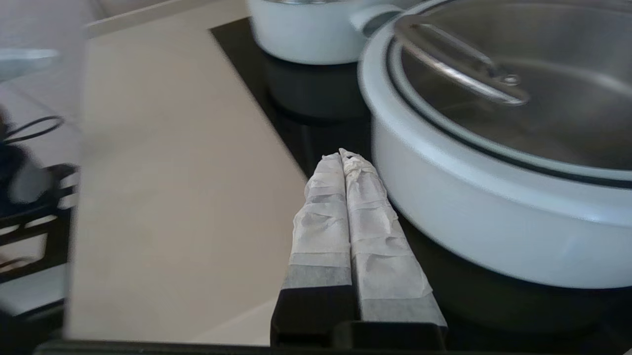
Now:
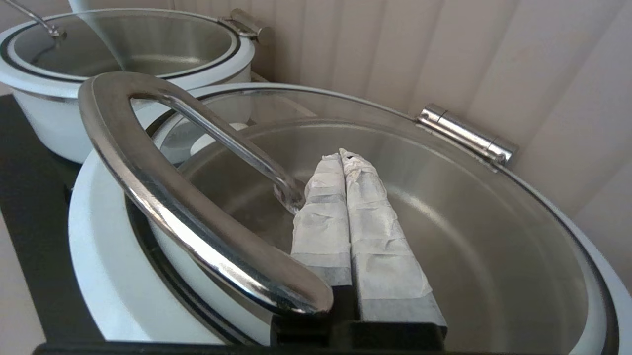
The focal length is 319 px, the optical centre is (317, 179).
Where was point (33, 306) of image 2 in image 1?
[283, 138]
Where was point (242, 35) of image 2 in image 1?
out of view
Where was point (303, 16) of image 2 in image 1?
out of view
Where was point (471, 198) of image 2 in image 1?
out of view
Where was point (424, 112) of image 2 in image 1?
out of view
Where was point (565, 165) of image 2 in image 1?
out of view
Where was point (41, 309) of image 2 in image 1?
[288, 140]
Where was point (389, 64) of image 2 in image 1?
out of view
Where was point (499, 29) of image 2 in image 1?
out of view
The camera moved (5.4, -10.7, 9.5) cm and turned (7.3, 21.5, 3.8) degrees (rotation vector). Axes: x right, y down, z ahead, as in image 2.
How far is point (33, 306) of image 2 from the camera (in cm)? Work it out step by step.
In image 1: (283, 138)
Lens distortion: small
Corrected for the turn = (283, 138) rotated by (-7.3, -21.5, -3.8) degrees = (149, 184)
Shift in y = 184 - 306 = -122 px
Pixels from centre = 184 - 179 = 5 px
Depth = (focal length * move down - pixels from centre * move ahead) / shift = (319 * (-10.7) - 5 * 9.5) / (-122) = (-3413.3 - 47.5) / (-122) = -3460.8 / (-122) = 28.4 cm
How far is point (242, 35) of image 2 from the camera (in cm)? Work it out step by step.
In image 1: out of view, so can't triangulate
Depth ~ 49.9 cm
